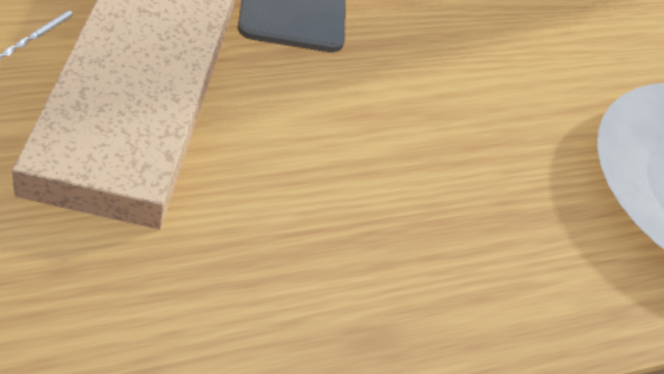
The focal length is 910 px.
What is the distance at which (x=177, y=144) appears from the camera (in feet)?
1.689

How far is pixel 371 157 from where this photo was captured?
1.874 ft

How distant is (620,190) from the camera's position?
1.882ft

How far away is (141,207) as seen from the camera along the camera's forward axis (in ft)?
1.607

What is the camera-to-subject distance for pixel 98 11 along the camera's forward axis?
1.880 ft

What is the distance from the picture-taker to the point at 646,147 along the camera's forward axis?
0.619 m

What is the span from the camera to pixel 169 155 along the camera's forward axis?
50.8cm

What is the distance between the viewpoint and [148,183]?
49.3 cm

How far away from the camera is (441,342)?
49.3 cm
